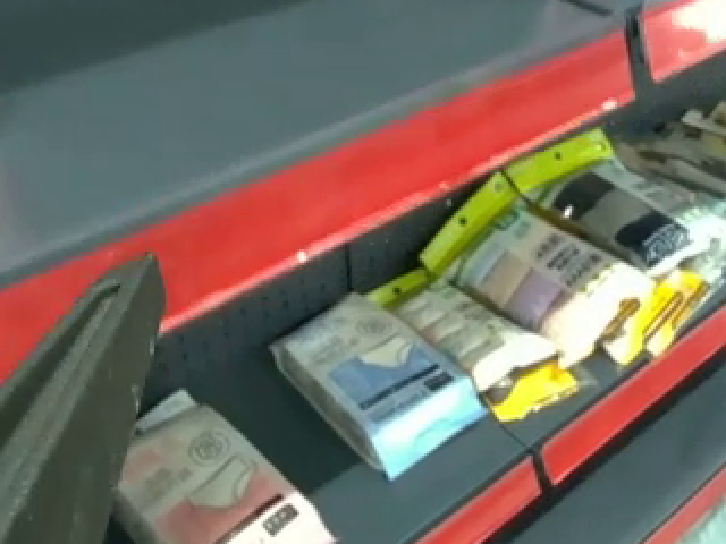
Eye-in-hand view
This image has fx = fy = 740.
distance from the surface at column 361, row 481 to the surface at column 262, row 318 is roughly 24.0cm
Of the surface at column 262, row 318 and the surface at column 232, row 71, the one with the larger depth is the surface at column 262, row 318.
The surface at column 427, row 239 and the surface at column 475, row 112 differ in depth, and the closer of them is the surface at column 475, row 112.
